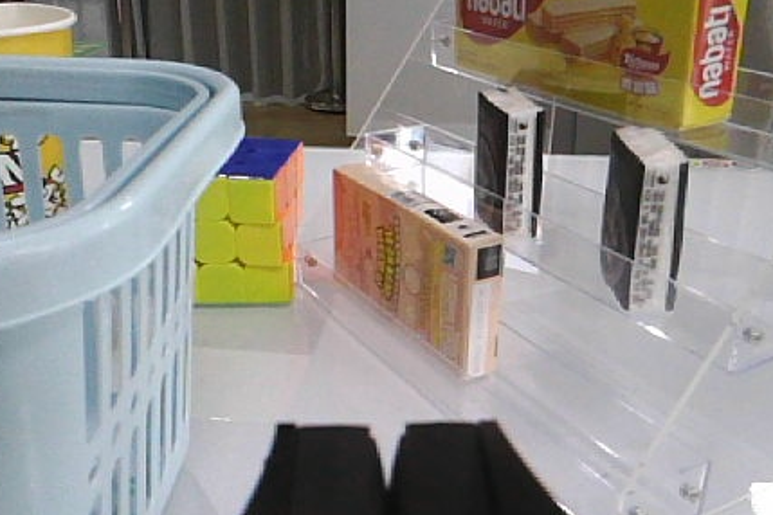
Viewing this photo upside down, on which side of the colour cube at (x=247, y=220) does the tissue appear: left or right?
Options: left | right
left
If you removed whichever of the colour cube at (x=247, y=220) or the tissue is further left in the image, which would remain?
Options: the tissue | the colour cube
the tissue
